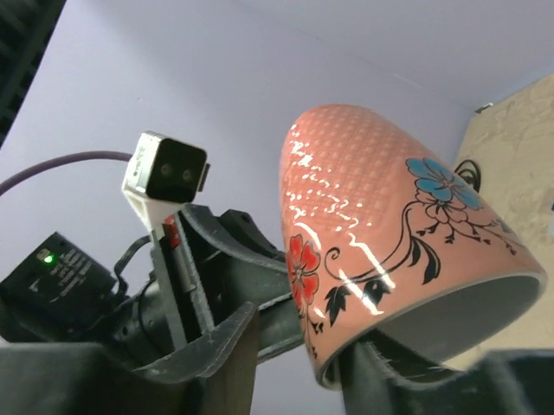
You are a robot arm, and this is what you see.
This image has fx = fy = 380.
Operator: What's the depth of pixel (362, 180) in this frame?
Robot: 123 millimeters, roughly.
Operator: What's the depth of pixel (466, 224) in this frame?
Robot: 104 millimeters, roughly.
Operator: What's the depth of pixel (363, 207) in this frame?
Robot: 115 millimeters, roughly.
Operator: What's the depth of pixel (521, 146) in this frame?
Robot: 579 millimeters, roughly.
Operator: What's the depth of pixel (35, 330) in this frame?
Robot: 243 millimeters, roughly.
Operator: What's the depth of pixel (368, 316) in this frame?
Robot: 96 millimeters, roughly.
